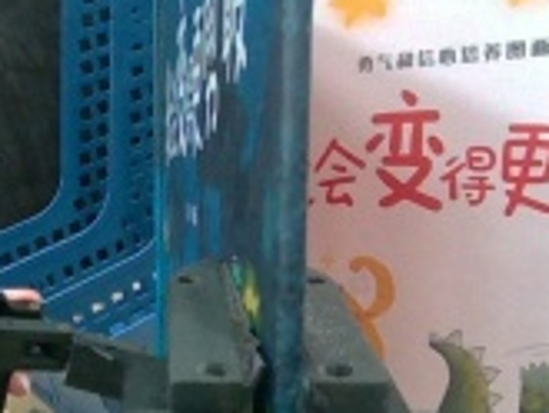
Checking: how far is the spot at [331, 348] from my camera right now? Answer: 0.082 metres or so.
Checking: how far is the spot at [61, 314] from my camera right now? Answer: 0.457 metres or so.
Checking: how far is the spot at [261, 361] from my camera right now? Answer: 0.084 metres or so.
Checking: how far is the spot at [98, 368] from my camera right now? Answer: 0.294 metres or so.
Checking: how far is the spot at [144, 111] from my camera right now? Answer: 0.577 metres or so.
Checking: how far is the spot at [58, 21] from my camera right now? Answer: 1.342 metres or so.
